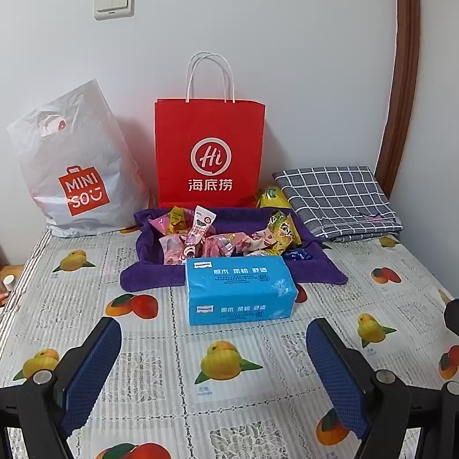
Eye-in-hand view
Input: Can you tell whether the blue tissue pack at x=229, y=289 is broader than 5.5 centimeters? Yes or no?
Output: yes
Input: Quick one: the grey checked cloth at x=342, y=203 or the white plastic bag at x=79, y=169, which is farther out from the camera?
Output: the grey checked cloth
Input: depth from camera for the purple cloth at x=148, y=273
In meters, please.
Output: approx. 0.425 meters
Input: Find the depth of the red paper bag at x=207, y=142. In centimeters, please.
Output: approx. 52.2 centimeters
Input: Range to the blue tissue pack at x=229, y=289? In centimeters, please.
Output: approx. 36.0 centimeters
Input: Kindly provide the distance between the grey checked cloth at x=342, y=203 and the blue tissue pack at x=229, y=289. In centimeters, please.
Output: approx. 46.4 centimeters
